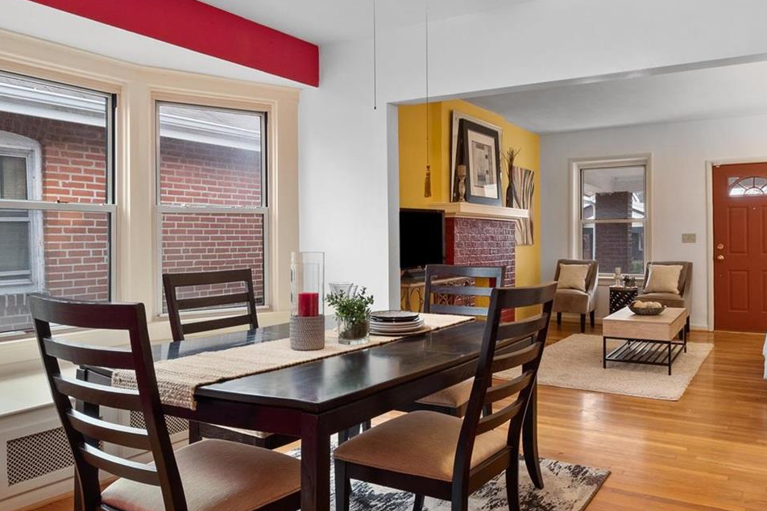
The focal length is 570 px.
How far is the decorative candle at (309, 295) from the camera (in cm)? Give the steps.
Edge pixels: (307, 252), (307, 351)
Real span ~ 40.5 cm
Apparent span = 351 - 252 = 99 px
Depth = focal length * real span / apparent span = 570 * 40.5 / 99 = 233.2 cm
